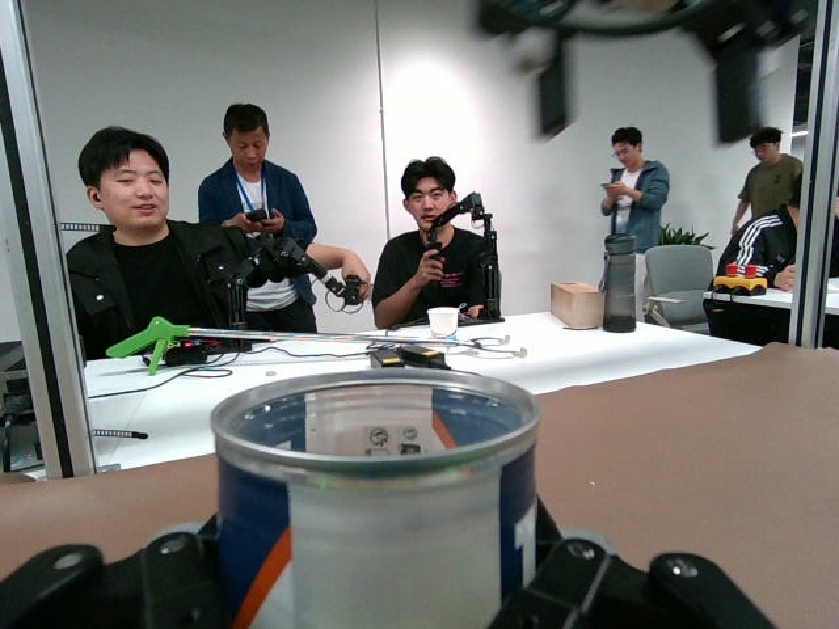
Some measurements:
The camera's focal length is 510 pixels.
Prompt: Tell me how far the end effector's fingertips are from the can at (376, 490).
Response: Approximately 79mm.

